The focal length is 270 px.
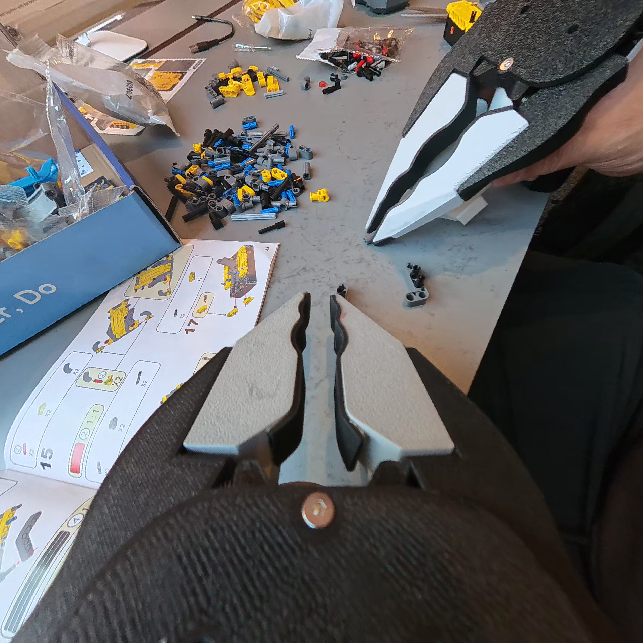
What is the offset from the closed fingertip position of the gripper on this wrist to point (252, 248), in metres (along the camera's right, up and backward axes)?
(-0.056, 0.044, -0.066)

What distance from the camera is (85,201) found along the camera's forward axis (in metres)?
0.166

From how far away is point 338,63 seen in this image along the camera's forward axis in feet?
1.077

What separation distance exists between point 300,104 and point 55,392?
0.358 metres

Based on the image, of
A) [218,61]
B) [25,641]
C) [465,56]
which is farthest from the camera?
[218,61]

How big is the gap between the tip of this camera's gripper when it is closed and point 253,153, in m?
0.200

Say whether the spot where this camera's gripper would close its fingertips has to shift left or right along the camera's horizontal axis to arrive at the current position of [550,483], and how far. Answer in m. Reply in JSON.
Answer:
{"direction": "right", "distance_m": 0.194}

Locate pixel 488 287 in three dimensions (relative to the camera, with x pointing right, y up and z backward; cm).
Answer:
(11.4, 2.3, -18.4)

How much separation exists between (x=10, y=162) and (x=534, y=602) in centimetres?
36.1

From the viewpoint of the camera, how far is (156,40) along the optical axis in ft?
1.471

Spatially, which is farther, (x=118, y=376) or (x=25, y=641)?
(x=118, y=376)

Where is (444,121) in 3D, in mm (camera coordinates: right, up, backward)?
(75, 122, -165)

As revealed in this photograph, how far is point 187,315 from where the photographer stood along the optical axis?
19.4cm

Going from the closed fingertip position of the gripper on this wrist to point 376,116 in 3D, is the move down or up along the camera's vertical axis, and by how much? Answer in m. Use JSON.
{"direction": "up", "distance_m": 0.203}

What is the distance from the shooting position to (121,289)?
212 mm

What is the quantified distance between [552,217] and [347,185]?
2.433ft

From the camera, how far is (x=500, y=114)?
14.2 cm

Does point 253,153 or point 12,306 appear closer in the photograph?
point 12,306

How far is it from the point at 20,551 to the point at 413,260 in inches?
10.38

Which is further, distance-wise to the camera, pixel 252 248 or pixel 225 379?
pixel 252 248

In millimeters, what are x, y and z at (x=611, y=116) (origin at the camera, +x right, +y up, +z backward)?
(152, 107, -141)

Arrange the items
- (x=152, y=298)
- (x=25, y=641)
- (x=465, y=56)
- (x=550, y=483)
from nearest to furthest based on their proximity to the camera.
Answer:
(x=25, y=641), (x=465, y=56), (x=152, y=298), (x=550, y=483)

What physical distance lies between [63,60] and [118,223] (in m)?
0.227

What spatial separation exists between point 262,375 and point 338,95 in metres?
0.365

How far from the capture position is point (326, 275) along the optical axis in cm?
20.2

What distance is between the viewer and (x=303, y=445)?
15.2 centimetres

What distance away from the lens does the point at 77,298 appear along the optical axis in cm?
20.0
